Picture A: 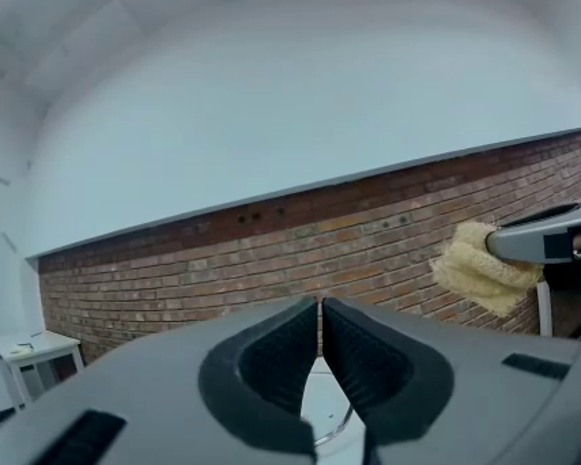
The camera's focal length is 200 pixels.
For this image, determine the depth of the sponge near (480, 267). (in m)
0.145
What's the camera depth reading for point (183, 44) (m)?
0.982
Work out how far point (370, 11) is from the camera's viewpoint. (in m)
0.761
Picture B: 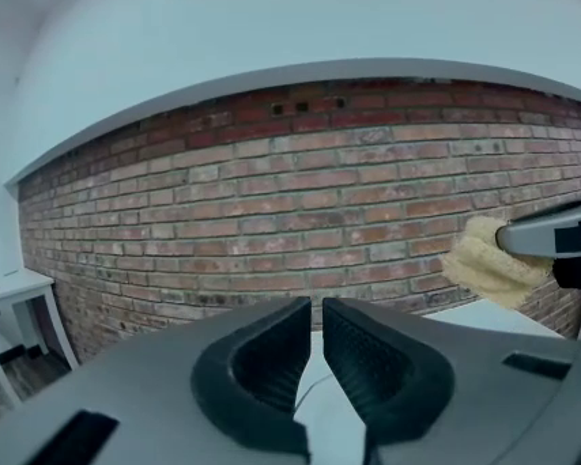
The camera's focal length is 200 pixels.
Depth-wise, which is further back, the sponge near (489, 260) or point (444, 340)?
sponge near (489, 260)
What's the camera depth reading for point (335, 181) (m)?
0.554
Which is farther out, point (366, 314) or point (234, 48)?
point (234, 48)
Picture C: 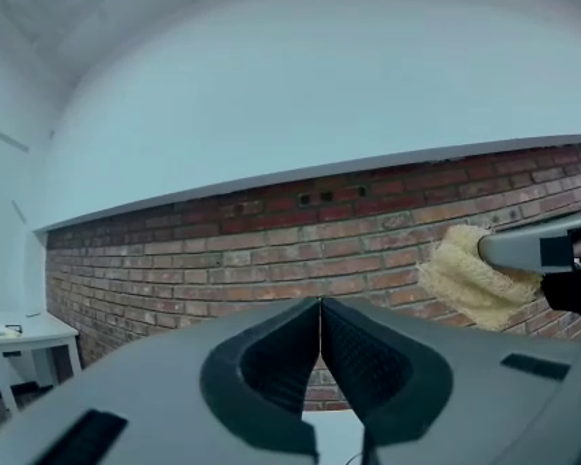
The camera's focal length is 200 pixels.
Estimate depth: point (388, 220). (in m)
0.594
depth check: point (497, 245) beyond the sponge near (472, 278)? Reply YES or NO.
NO
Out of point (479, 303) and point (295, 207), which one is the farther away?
point (295, 207)
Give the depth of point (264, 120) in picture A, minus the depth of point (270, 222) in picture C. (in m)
0.127
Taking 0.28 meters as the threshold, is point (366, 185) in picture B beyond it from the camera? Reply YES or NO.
YES
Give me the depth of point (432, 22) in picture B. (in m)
0.305
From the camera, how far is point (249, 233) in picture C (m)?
0.712
